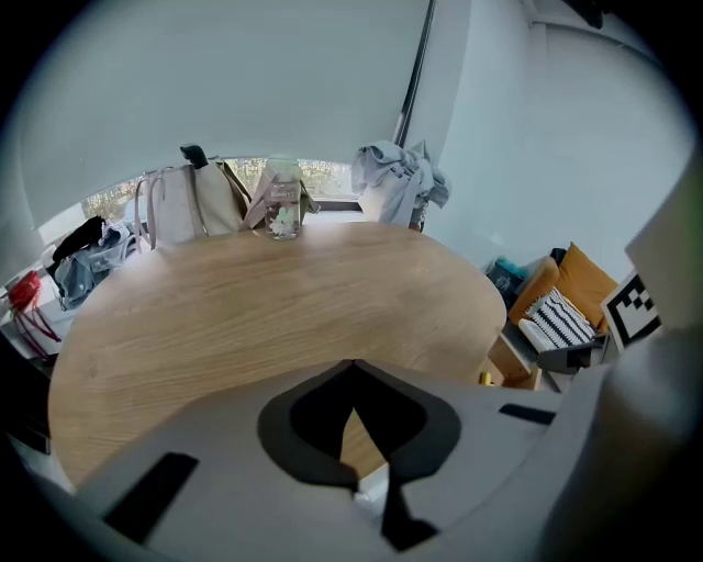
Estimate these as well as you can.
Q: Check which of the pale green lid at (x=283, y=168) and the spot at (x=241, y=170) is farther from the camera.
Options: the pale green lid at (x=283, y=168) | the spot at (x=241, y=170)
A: the spot at (x=241, y=170)
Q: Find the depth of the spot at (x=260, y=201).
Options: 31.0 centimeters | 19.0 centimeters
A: 31.0 centimeters
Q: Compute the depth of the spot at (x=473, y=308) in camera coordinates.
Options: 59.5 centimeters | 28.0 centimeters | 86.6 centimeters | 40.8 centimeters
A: 28.0 centimeters
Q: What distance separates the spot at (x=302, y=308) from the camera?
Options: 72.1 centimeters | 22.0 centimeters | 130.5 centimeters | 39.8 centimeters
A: 22.0 centimeters
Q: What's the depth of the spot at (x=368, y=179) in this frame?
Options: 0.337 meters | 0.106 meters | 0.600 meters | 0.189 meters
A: 0.600 meters
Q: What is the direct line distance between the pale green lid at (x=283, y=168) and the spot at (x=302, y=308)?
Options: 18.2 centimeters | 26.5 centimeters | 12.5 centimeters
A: 26.5 centimeters
